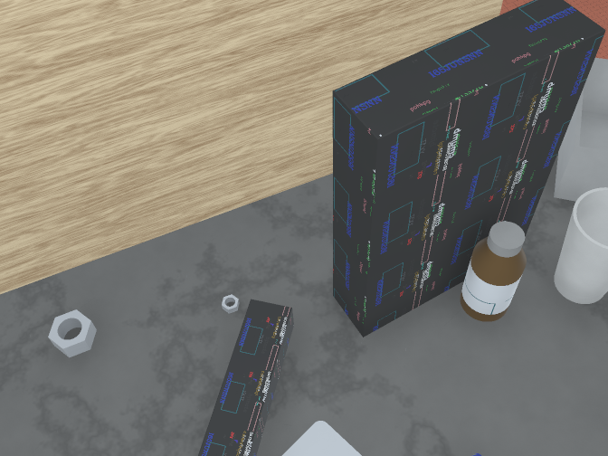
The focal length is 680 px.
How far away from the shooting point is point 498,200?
2.030 feet

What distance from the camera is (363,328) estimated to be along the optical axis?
0.67 meters

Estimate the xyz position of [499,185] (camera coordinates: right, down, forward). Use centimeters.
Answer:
(16.9, -3.7, 59.8)

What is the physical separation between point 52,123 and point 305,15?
0.37 metres

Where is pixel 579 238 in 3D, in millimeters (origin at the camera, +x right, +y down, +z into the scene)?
(247, 9, 623)

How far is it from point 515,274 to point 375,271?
0.13 m

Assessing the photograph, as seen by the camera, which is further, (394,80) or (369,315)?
(369,315)

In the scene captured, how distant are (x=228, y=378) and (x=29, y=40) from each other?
1.571 ft

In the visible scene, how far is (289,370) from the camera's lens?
665mm

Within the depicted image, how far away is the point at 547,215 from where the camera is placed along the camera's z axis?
76.3cm

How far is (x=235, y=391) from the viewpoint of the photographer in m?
0.61

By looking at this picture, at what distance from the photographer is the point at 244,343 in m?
0.64

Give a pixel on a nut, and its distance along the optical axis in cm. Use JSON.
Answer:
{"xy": [66, 326], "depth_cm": 69.1}

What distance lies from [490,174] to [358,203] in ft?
0.40

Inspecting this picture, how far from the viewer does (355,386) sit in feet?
2.14

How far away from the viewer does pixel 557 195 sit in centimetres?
77.4
